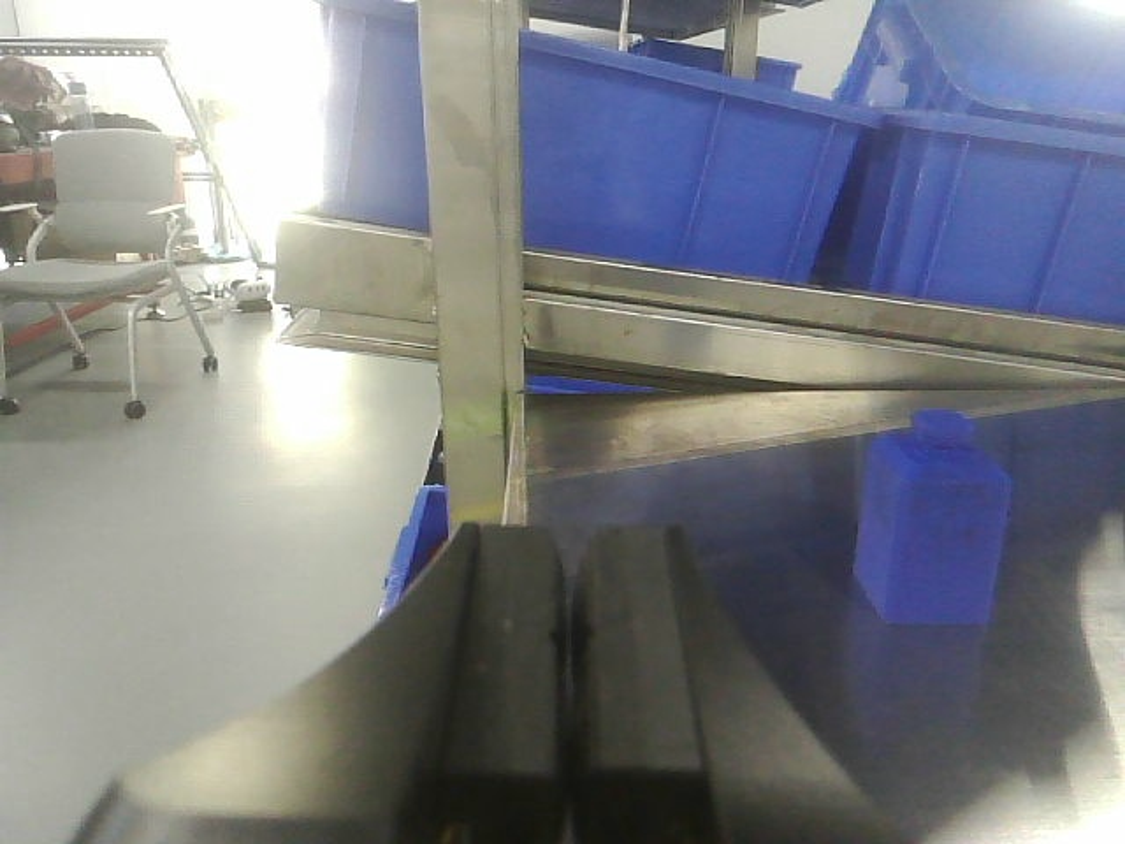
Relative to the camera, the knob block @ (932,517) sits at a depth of 14.1 in.
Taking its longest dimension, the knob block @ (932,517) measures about 3.6 in.
